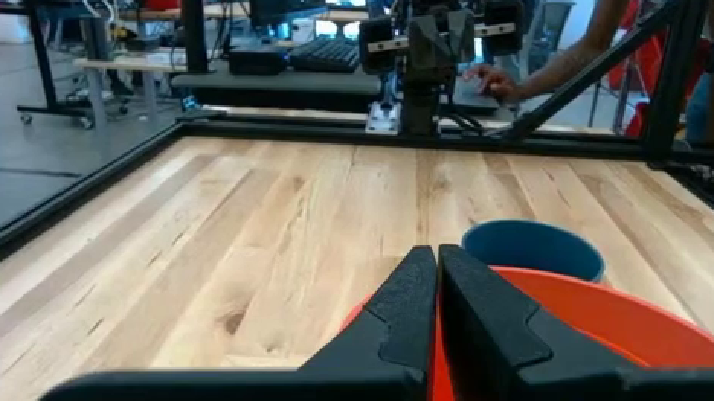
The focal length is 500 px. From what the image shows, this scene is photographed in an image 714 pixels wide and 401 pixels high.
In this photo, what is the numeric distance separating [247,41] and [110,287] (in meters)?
0.93

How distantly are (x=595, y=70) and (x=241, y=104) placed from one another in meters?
0.74

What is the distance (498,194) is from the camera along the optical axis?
23.56 inches

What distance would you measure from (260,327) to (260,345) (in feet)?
0.06

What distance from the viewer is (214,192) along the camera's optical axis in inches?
23.22

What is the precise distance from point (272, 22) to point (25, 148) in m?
3.15

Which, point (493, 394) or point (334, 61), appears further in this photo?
point (334, 61)

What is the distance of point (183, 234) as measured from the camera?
0.50 m

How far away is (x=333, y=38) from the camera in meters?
1.50

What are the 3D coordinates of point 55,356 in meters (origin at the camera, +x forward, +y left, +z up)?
(0.346, 0.200, -0.103)

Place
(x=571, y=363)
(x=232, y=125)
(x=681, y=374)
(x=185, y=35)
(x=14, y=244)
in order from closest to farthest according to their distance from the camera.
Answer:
(x=681, y=374) → (x=571, y=363) → (x=14, y=244) → (x=232, y=125) → (x=185, y=35)

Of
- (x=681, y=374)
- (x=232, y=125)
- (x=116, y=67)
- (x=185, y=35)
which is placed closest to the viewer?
(x=681, y=374)

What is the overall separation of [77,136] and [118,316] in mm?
3839

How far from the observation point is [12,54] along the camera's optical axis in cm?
576.3

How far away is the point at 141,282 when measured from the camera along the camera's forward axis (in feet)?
1.39

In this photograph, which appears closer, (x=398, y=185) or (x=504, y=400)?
(x=504, y=400)

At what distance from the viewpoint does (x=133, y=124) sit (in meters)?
3.77

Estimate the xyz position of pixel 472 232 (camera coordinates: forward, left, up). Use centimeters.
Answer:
(29.6, -7.0, -1.9)

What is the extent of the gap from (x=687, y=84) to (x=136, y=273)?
0.75m

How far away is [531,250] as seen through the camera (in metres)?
0.31

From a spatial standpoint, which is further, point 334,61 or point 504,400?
point 334,61

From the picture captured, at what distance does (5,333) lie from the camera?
0.37m

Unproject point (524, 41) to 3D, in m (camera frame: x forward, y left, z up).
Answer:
(0.574, -0.201, 0.191)
